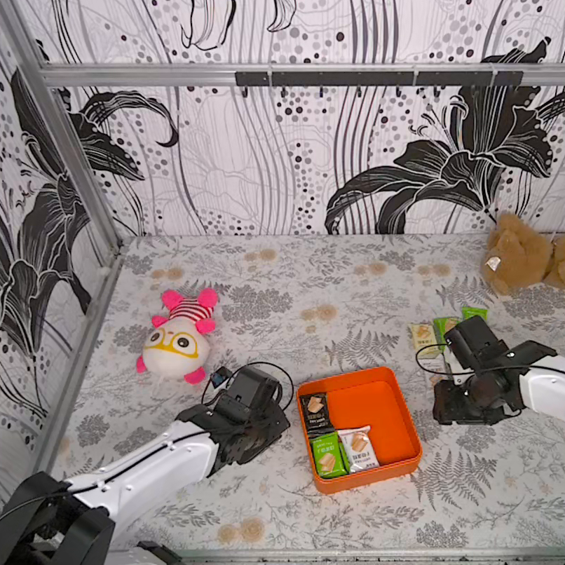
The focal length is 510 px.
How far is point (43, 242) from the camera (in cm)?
99.1
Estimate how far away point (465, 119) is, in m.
1.041
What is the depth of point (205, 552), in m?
0.809
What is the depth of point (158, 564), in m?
0.652
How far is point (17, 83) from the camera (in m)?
0.900
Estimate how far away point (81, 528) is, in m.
0.430
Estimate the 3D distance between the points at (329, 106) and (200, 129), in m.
0.268
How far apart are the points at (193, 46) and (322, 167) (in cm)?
35.4
